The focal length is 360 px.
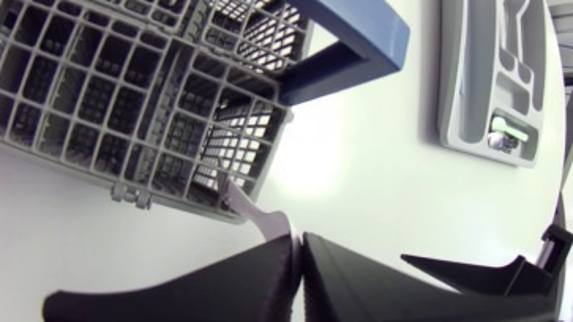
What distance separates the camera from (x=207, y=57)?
16.1 centimetres

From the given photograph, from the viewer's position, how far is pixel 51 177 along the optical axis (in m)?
0.227

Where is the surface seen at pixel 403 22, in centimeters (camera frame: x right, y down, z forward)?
(3.6, -4.2, 10.0)

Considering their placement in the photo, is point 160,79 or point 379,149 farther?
point 379,149

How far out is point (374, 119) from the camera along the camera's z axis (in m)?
0.367

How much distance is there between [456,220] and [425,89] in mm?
187

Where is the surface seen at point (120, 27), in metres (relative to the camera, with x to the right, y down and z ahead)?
(-0.077, -0.061, 0.144)

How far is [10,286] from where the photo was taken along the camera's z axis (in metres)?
0.210

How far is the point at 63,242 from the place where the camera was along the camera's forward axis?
0.765 feet

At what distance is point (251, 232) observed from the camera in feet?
1.012

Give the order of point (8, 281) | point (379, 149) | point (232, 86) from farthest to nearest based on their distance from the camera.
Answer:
point (379, 149) > point (8, 281) > point (232, 86)

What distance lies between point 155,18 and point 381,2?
4.17 inches

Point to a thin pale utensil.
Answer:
(254, 209)

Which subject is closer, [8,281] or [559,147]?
[8,281]

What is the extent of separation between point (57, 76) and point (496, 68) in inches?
19.04

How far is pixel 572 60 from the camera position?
3.404ft

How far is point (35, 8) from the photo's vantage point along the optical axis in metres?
0.126

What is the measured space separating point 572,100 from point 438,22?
1003mm
